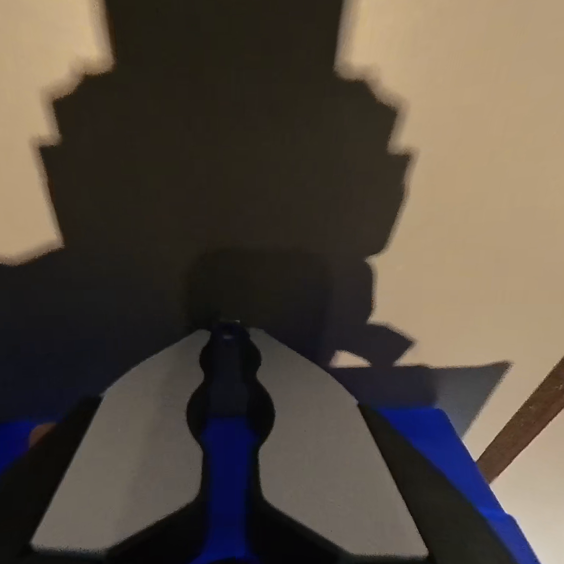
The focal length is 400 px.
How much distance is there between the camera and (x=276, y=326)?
144 mm

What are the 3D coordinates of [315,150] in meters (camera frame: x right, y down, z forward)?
(0.007, -0.030, 0.110)

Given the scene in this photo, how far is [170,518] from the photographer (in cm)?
5.8

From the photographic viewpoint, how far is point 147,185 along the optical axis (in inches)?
4.28

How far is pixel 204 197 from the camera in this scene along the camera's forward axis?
11.3 centimetres

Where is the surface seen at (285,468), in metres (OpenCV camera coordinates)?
(0.000, 0.035, 0.071)

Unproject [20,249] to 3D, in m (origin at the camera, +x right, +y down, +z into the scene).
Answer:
(-0.078, -0.009, 0.113)

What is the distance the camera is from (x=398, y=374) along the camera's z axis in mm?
168

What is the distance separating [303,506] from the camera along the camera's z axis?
0.208 feet

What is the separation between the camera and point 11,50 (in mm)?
88

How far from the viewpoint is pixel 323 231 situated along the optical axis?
12.4 cm

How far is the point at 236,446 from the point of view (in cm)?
15.9
